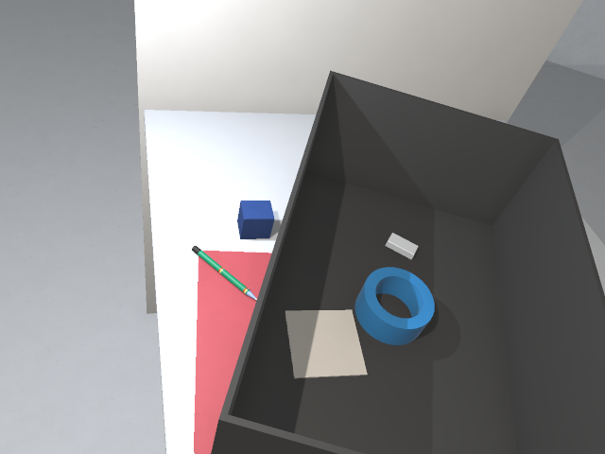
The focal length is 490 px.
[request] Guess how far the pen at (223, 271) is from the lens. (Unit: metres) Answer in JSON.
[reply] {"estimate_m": 0.76}
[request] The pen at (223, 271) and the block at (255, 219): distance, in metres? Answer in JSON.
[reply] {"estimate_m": 0.10}
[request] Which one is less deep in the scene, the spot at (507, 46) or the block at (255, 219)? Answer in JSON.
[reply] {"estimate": "block at (255, 219)"}
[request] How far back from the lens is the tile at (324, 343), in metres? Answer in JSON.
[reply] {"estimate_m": 0.72}
